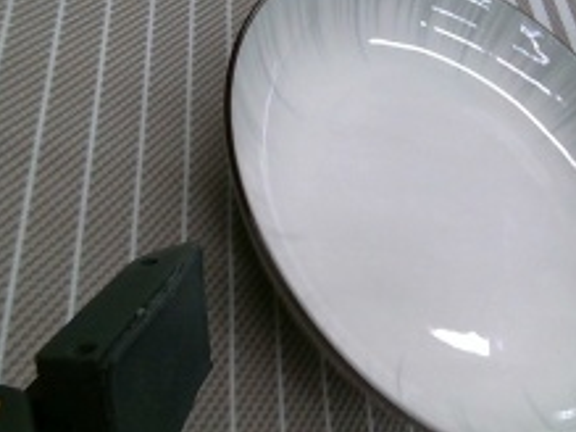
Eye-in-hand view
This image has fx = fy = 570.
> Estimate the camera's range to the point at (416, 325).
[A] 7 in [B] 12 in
[A]
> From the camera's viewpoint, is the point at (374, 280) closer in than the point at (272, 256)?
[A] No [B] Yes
[A]
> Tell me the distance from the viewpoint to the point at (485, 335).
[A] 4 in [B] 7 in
[B]
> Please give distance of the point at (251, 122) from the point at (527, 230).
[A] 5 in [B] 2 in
[A]
